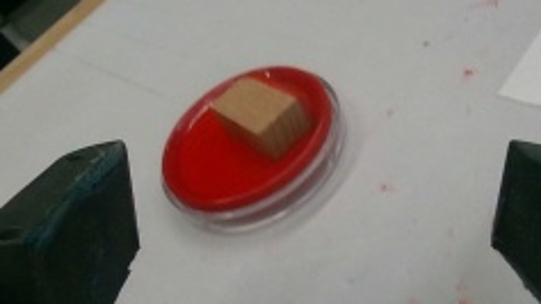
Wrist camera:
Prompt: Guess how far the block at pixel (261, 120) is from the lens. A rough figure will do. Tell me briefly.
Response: The block at pixel (261, 120) sits 0.18 meters from the camera.

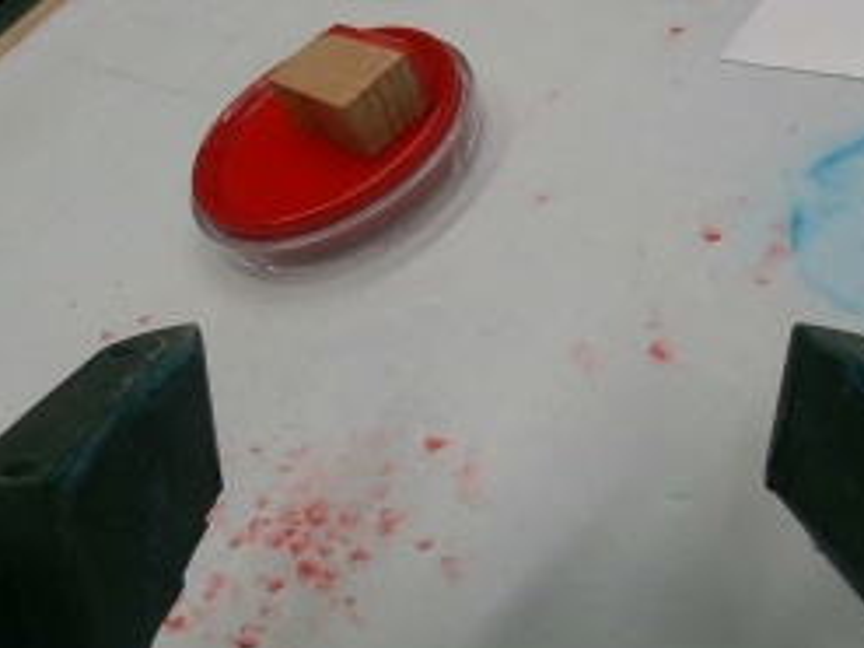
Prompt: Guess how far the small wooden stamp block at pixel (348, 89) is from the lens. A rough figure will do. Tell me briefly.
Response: The small wooden stamp block at pixel (348, 89) sits 0.17 meters from the camera.

